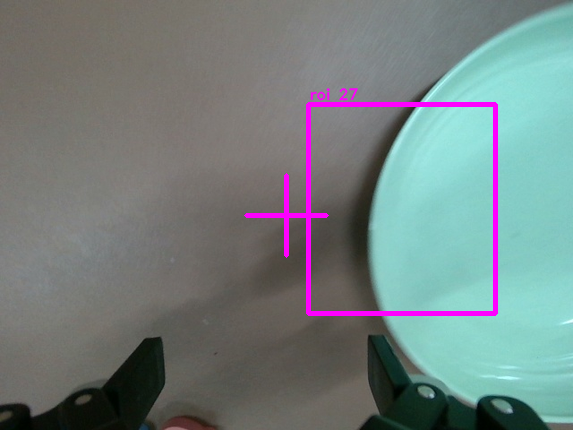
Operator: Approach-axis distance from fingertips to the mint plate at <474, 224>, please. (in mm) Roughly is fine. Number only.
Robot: 24
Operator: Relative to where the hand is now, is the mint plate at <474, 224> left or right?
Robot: right
